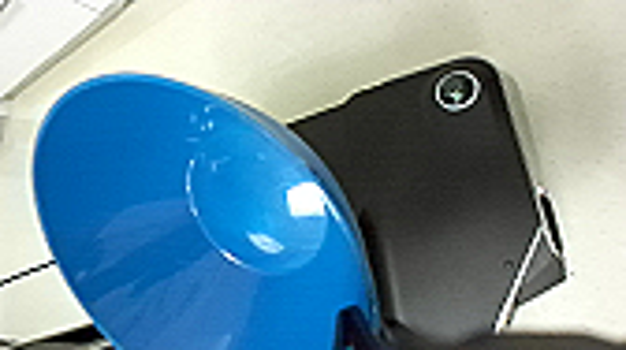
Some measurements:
**Question:** Depth estimate for the point at x=54, y=232, please.
**Answer:** Roughly 17.6 centimeters

**Question:** Give me the depth of the glossy blue bowl at x=195, y=225.
**Answer:** Roughly 20.4 centimeters

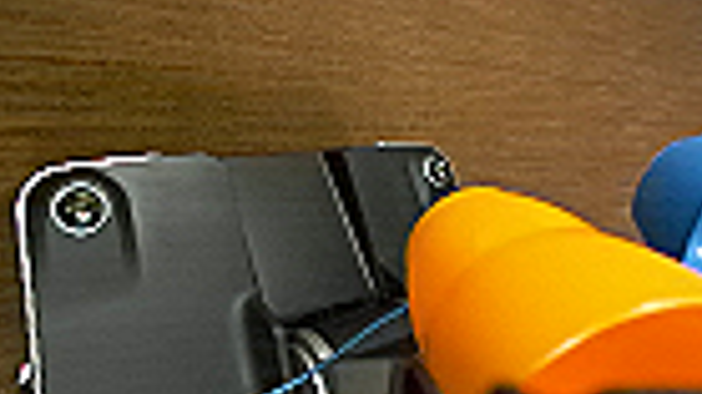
**Question:** Depth estimate for the point at x=517, y=346, please.
**Answer:** Roughly 12.5 centimeters

**Question:** Give me the depth of the orange bowl at x=563, y=300.
**Answer:** Roughly 12.5 centimeters

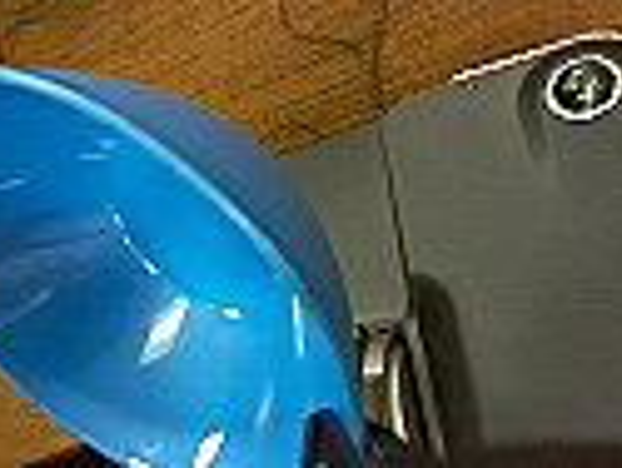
**Question:** Depth estimate for the blue bowl at x=111, y=261, please.
**Answer:** Roughly 18.8 centimeters

**Question:** Give me the depth of the point at x=181, y=281.
**Answer:** Roughly 19.5 centimeters

